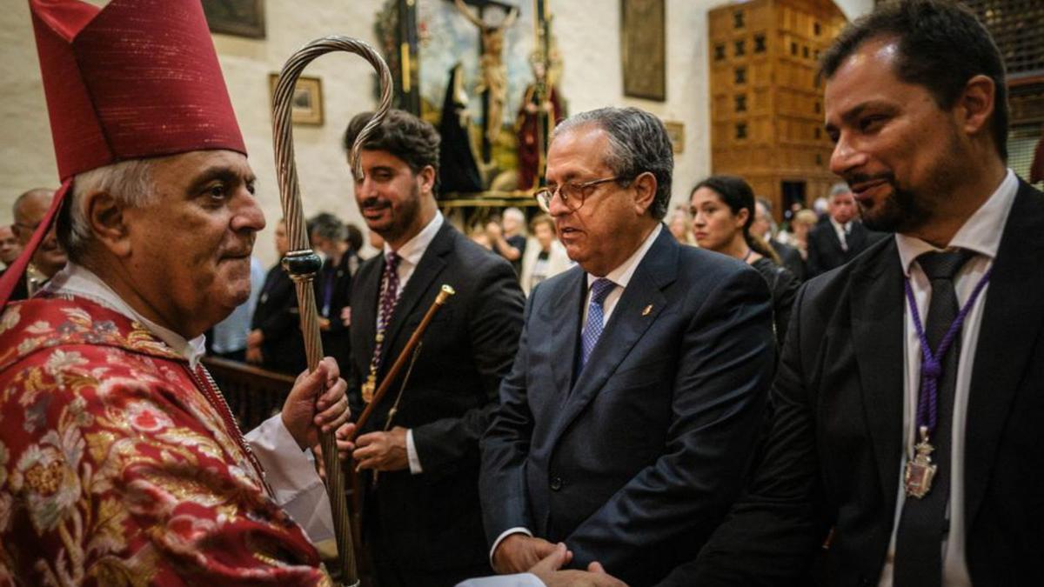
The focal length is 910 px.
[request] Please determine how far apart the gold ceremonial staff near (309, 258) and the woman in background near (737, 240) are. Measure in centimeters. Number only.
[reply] 186.7
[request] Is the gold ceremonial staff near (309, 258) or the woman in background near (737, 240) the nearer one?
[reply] gold ceremonial staff
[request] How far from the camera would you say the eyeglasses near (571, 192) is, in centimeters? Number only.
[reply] 152.0
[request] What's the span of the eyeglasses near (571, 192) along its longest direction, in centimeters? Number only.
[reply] 16.5
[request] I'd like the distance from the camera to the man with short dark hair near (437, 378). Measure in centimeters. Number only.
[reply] 182.5
